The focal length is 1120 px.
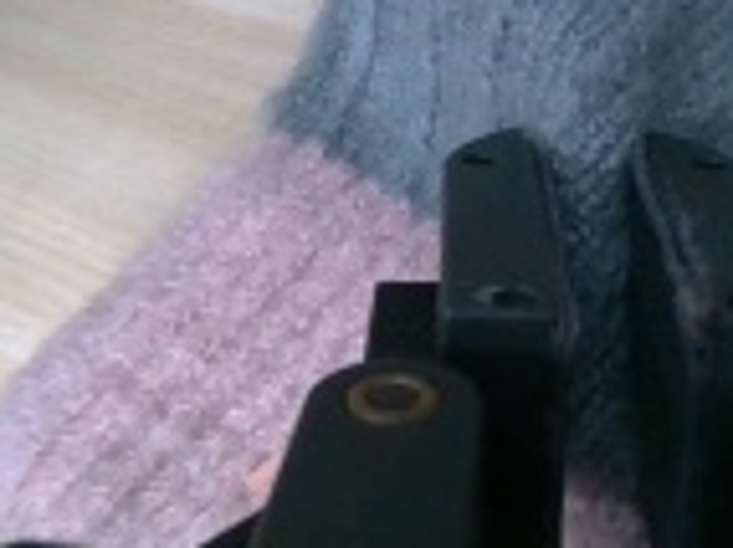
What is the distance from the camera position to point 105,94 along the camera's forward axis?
0.175 meters

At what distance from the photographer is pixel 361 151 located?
109 millimetres

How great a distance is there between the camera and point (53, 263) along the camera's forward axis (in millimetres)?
176

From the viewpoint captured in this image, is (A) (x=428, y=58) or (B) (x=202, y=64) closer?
(A) (x=428, y=58)

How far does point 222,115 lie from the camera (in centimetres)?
16.7

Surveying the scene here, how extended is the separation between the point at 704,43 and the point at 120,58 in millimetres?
104

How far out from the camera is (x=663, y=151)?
3.41 inches

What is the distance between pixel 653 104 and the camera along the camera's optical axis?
96 mm

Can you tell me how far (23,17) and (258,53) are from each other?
0.043 meters

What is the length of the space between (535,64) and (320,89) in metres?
0.025

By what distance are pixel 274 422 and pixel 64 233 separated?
0.261 ft

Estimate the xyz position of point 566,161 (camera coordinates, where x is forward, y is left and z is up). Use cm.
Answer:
(9.4, -1.7, 1.0)

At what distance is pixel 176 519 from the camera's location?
0.111 meters

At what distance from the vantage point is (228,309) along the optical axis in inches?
4.41

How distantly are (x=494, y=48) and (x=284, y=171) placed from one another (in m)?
0.025

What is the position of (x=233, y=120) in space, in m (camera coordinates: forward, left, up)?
(0.166, 0.019, 0.023)

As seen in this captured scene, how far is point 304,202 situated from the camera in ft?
0.361

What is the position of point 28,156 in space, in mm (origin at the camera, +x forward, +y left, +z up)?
(179, 53, 19)
